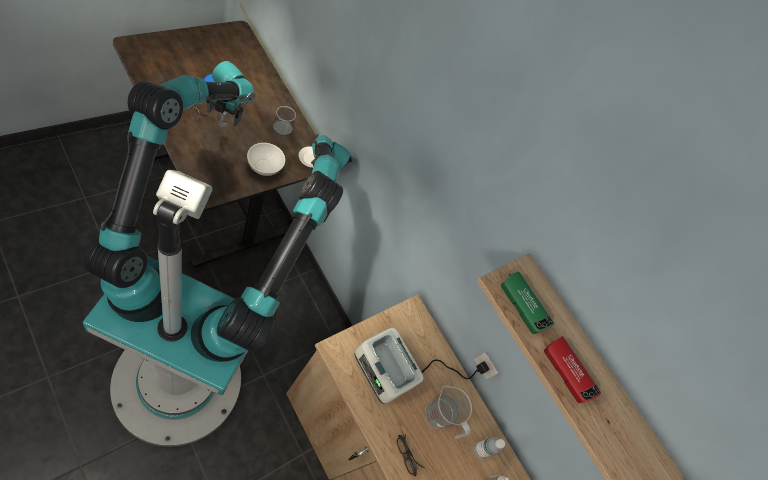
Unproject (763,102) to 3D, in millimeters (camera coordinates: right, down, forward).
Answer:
(666, -241, 939)

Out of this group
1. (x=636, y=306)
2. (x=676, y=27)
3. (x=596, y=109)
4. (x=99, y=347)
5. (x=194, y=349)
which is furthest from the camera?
(x=99, y=347)

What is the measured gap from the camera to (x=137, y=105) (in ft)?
4.700

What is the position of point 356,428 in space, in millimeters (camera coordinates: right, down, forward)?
(-95, 649, 1841)

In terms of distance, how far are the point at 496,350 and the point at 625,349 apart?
1.689ft

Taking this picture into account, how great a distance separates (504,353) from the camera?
1782mm

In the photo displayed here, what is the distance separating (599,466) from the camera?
129.3cm

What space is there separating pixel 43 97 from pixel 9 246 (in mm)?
726

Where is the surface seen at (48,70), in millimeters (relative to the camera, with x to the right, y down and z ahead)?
(-1537, -777, 2449)

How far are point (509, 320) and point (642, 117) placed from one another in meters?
0.583

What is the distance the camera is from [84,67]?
8.320 ft

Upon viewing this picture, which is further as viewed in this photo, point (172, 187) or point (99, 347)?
point (99, 347)

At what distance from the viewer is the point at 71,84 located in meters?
2.580

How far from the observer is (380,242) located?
222.0 cm

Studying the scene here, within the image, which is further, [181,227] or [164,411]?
[181,227]

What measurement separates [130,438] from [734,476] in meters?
2.147

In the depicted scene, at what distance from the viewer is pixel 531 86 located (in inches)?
52.50

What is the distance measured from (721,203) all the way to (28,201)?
282.2 cm

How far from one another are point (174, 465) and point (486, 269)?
5.166ft

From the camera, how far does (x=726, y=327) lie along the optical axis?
44.42 inches

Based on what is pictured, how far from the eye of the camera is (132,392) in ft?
7.502

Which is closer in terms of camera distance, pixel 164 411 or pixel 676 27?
pixel 676 27

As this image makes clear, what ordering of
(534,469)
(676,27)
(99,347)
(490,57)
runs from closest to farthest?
(676,27) < (490,57) < (534,469) < (99,347)
